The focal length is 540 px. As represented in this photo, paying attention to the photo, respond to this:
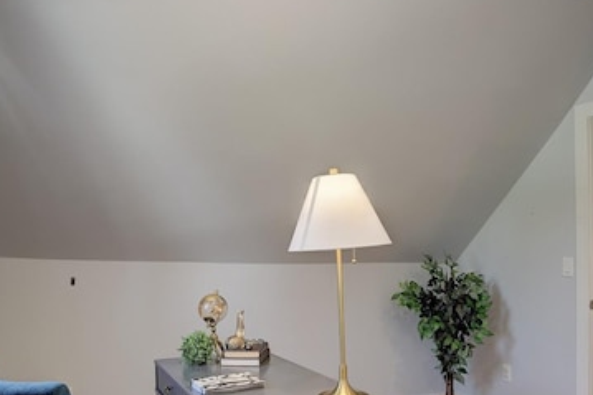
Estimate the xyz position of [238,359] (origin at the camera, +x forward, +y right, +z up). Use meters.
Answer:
(2.09, -0.23, -0.65)

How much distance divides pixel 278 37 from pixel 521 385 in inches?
107

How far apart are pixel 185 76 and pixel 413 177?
154cm

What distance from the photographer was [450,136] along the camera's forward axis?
318 cm

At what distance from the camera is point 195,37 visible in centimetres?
236

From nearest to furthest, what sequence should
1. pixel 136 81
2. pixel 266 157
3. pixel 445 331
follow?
pixel 136 81 → pixel 266 157 → pixel 445 331

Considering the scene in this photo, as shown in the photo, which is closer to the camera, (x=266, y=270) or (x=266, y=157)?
(x=266, y=157)

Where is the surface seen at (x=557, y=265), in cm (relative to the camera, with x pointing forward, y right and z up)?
(331, 162, -43)

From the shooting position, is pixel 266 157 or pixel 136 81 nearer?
pixel 136 81

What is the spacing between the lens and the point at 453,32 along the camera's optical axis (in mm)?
2692

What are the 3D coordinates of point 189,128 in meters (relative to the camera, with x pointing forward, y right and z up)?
(2.64, -0.52, 0.33)

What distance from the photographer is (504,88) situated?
3.05 metres

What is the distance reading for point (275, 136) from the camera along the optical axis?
2825 mm

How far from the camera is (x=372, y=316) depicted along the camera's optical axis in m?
3.81

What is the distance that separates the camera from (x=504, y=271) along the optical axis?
3676mm

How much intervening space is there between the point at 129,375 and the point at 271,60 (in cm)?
198

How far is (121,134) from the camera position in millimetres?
2587

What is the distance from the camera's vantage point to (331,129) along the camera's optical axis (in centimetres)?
290

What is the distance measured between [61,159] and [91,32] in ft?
2.23

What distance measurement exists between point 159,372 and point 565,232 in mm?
2510

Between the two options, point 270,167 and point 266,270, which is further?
point 266,270

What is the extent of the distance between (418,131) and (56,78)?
6.10 feet

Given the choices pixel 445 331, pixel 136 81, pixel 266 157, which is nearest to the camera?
pixel 136 81
